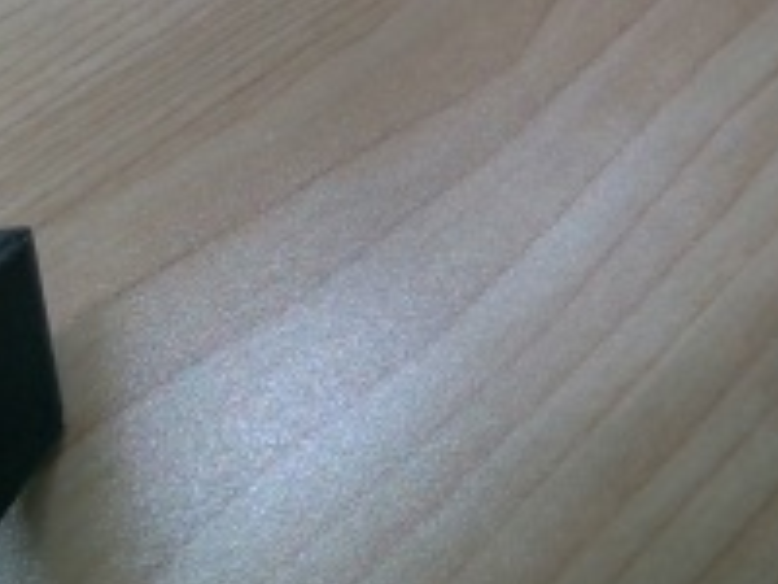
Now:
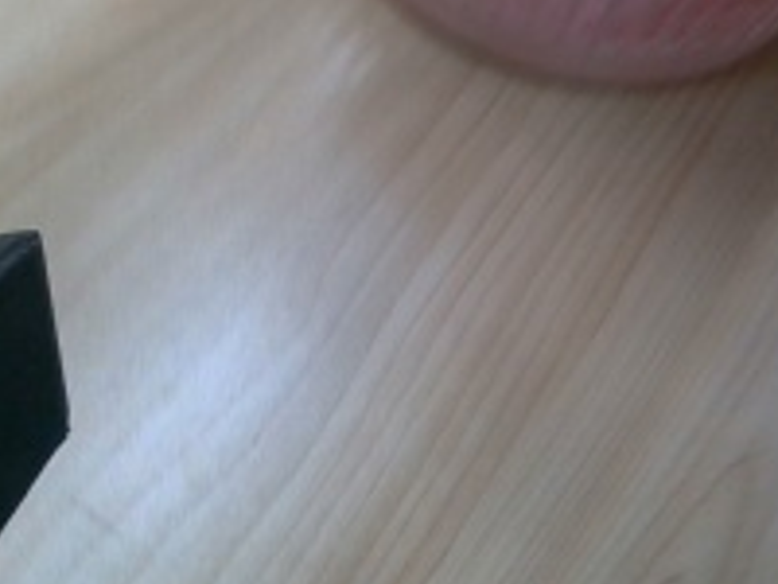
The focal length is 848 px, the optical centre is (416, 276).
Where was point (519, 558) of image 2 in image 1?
out of view
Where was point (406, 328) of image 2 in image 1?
[699, 121]
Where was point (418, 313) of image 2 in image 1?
[728, 98]
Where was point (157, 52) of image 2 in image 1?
out of view
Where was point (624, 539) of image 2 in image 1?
out of view
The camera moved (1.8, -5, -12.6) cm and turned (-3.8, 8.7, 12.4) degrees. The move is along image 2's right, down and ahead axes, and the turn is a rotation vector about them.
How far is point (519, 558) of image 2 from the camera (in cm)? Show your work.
In image 1: out of view, so can't triangulate
Depth by eye ≈ 22.4 cm
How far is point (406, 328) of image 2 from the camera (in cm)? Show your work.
In image 1: (699, 121)
Lens distortion: small
Without the rotation = (699, 121) rotated by (3.8, -8.7, -12.4) degrees = (522, 26)
Parallax in y = 26 - 328 = -302 px
Pixels from centre = 26 - 276 = -250 px
Depth = (focal length × move down - pixels from centre × move ahead) / parallax = (848 × (-5) - (-250) × (-12.6)) / (-302) = (-4240 - 3150) / (-302) = -7390 / (-302) = 24.5 cm
